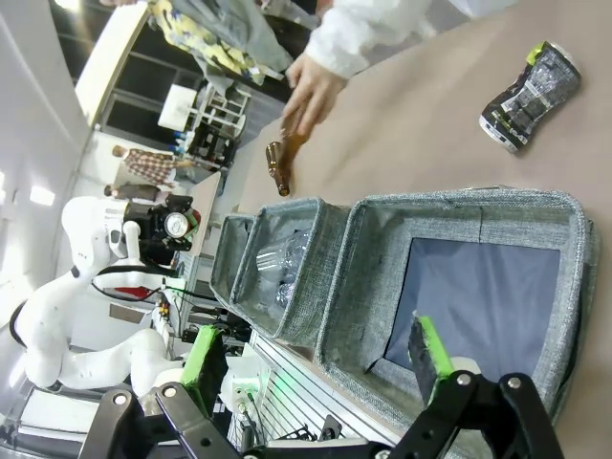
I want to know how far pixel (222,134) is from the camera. 494.4cm.
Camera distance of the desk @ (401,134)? 52.3cm.
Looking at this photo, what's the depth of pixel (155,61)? 479.3cm.
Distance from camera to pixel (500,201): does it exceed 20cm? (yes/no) Yes.
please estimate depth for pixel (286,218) 74.2cm.
